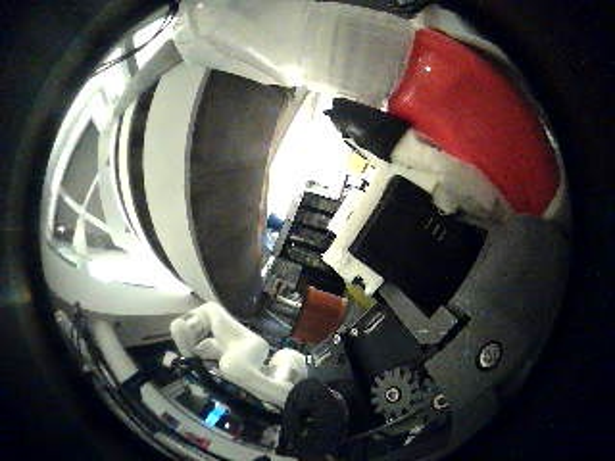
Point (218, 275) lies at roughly 2.28 m from the camera.
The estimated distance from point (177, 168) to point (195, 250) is 1.10 m.
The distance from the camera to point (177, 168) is 1.11 m.
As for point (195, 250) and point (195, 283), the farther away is point (195, 283).
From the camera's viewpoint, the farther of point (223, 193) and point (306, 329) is point (306, 329).
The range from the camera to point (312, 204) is 3.89 m.
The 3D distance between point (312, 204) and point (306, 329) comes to 2.99 m.
